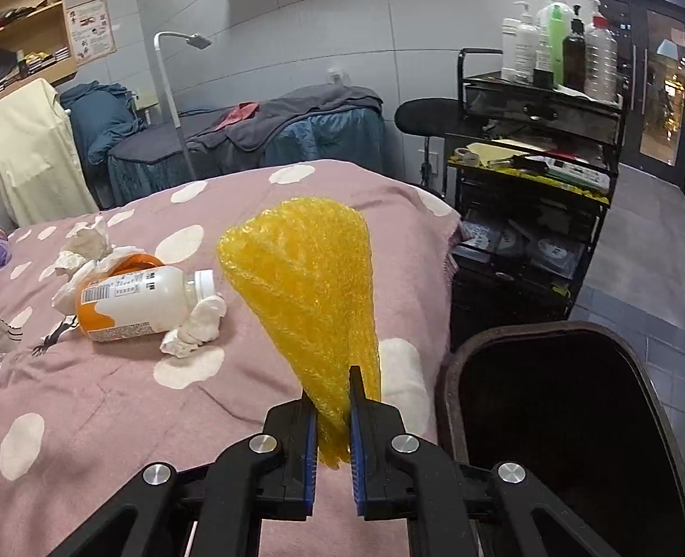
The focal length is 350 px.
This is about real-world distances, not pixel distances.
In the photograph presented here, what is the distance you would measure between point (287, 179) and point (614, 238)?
7.281 ft

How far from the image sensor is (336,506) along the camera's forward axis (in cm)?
13.5

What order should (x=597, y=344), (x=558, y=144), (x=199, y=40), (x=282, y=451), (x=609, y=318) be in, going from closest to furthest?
1. (x=282, y=451)
2. (x=597, y=344)
3. (x=558, y=144)
4. (x=199, y=40)
5. (x=609, y=318)

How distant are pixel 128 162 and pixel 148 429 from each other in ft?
5.646

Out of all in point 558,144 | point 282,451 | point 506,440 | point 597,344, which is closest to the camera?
point 282,451

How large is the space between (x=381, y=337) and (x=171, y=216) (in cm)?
39.6

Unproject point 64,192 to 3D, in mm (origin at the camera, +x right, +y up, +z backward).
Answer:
(-1262, 412, -1158)

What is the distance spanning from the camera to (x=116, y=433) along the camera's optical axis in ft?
0.590

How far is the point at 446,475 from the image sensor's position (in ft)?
0.212

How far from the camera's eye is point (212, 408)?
195 mm

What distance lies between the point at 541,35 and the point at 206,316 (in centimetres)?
80.9

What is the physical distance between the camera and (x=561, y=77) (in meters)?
0.517

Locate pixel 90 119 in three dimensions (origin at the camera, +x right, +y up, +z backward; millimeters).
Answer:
(-1704, 1111, -1704)

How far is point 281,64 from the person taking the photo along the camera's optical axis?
4.727 feet

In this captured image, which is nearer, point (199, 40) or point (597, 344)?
point (597, 344)

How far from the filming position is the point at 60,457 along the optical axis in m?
0.158

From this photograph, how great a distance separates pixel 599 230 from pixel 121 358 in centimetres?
80.9

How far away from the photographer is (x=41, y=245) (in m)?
0.633

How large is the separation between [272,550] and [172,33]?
111.6 cm

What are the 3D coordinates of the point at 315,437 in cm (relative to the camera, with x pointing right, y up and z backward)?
(-0.7, -4.0, -8.0)

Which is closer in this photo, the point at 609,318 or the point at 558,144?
the point at 558,144

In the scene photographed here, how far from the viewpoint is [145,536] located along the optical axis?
4.2cm
